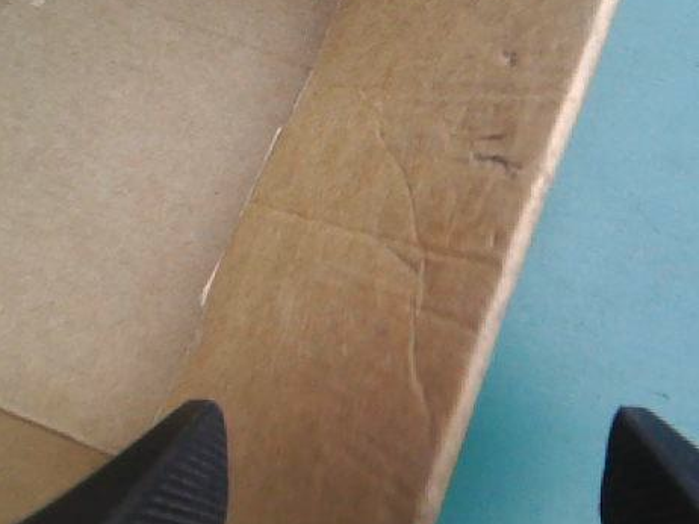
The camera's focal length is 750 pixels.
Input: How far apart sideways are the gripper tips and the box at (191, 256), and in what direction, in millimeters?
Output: left: 74 millimeters
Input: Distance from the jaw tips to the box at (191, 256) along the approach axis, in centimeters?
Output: 13.1 centimeters
